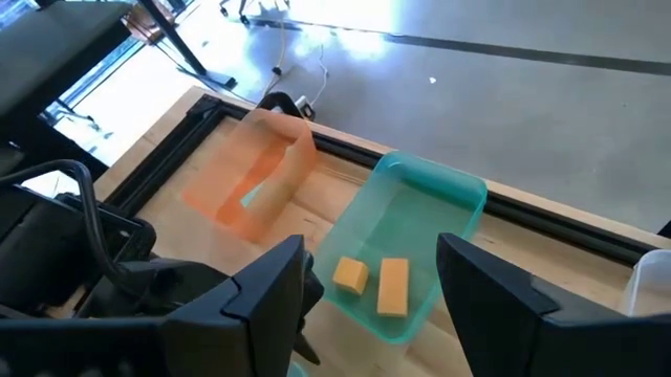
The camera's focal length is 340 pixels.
Input: Relative to the camera, is the spot at column 419, row 315 nearer than the spot at column 264, row 353? Return JSON.
Output: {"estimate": false}
Input: The spot at column 391, row 289 is less than 0.27m from camera, true? Return JSON.
Output: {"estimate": false}
Input: Find the depth of the spot at column 646, row 25. Report lengths in metres. Return JSON.
Output: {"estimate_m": 1.659}
Input: how far between the spot at column 247, row 75 and the spot at column 431, row 240
Report lengths in metres. Return JSON.
Output: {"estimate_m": 2.474}
